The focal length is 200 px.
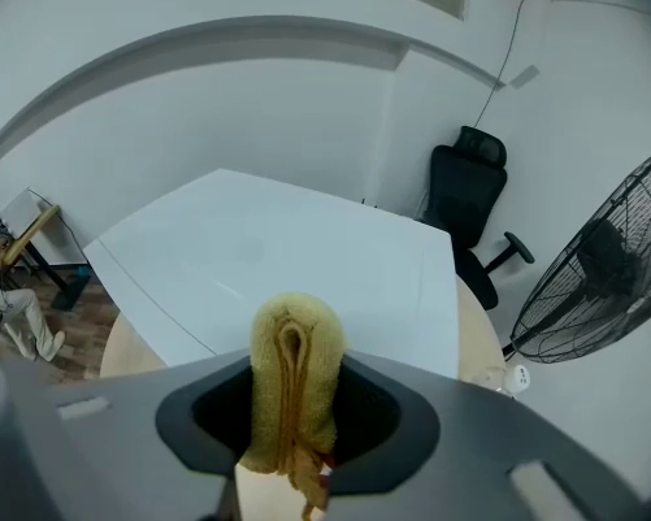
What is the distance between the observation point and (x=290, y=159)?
3.310 feet

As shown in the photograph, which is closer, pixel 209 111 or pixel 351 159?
pixel 209 111

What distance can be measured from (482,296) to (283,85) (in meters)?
1.470

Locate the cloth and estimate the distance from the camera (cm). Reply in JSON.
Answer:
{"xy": [295, 385], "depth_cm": 7.9}

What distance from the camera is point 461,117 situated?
2.811 feet

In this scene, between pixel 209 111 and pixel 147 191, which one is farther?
pixel 147 191

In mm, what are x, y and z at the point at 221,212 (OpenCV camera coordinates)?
(-146, -68, 250)

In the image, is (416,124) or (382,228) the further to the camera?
(416,124)

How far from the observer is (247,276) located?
179mm

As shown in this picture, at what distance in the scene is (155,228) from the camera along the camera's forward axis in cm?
21.1

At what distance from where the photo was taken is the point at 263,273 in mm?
184

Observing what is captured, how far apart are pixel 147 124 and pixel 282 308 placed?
4.264 feet

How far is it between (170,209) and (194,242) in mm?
111

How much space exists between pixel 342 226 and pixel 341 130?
3.129ft

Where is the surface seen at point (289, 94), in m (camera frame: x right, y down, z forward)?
(-0.155, -0.807, 0.770)

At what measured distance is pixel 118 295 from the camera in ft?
0.442

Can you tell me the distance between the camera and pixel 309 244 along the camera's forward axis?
0.222 m

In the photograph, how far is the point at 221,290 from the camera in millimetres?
163
